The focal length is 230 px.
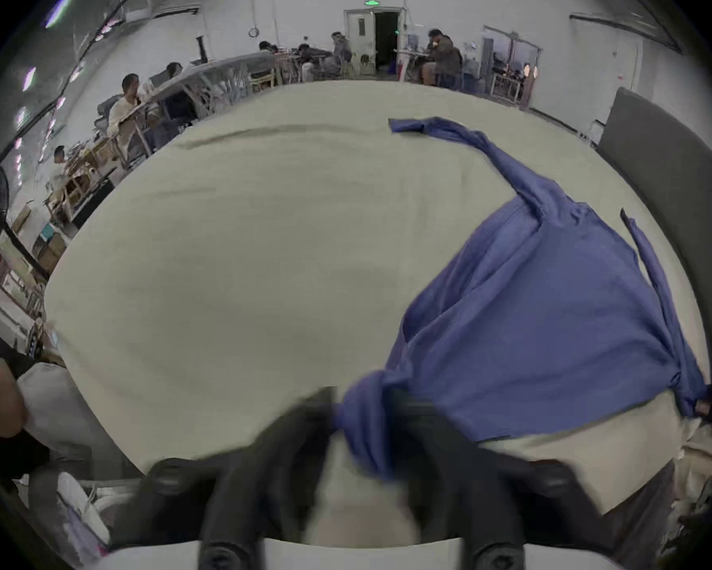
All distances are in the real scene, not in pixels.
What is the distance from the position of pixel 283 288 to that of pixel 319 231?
6.6cm

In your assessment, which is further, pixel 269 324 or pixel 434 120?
pixel 434 120

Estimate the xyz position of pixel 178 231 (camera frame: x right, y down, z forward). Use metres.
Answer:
(-0.231, -0.070, 0.233)

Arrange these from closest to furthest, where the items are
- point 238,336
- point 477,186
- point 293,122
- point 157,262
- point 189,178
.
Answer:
1. point 238,336
2. point 157,262
3. point 477,186
4. point 189,178
5. point 293,122

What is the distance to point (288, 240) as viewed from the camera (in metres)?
0.210

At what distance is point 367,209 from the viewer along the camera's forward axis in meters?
0.228

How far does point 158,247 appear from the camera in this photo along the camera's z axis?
221 mm

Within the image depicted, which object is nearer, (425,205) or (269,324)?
(269,324)

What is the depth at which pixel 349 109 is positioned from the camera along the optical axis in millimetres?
458

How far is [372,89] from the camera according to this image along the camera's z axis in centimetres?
66.1

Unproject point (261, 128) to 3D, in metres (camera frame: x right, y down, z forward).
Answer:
(-0.215, -0.356, 0.410)

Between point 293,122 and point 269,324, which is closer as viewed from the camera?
point 269,324

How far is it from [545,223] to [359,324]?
0.273 meters

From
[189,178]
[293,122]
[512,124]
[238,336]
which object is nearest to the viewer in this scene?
[238,336]

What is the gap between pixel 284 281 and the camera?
7.48 inches

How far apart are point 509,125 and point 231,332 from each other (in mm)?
868

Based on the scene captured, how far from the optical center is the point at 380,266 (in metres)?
0.195

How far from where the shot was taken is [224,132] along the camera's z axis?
43.0cm

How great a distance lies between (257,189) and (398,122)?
0.317 meters

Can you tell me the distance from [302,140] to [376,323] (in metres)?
0.349

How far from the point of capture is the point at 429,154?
1.003 feet

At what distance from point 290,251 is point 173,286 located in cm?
13.6

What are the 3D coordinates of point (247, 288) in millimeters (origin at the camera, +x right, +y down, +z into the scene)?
(-97, 2, 189)
